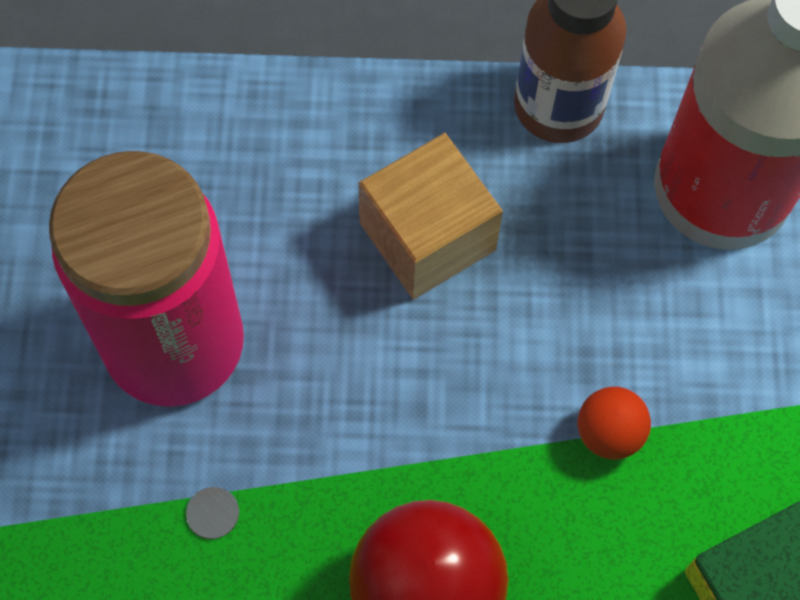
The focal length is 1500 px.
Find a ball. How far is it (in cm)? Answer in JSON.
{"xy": [614, 423], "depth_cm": 65.9}
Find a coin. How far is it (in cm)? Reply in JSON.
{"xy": [212, 513], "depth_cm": 67.2}
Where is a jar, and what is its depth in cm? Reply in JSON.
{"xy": [148, 276], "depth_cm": 56.6}
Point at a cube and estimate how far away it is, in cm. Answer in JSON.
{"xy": [429, 215], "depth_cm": 67.7}
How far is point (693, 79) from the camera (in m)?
0.65
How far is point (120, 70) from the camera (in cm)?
75.7
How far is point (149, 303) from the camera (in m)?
0.58
